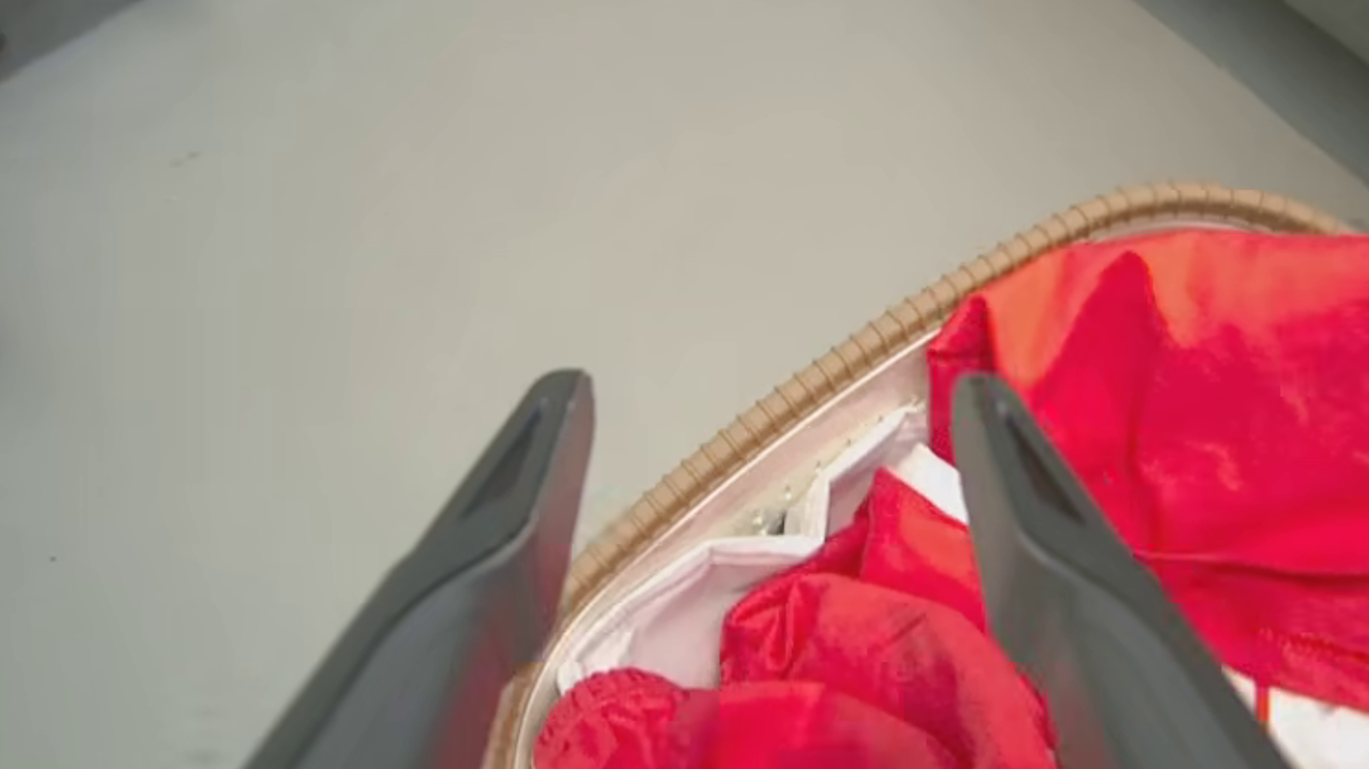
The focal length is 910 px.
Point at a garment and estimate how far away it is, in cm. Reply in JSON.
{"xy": [1294, 388], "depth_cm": 23.0}
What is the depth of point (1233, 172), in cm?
44.2
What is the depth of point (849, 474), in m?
0.280
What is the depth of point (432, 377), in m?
0.430
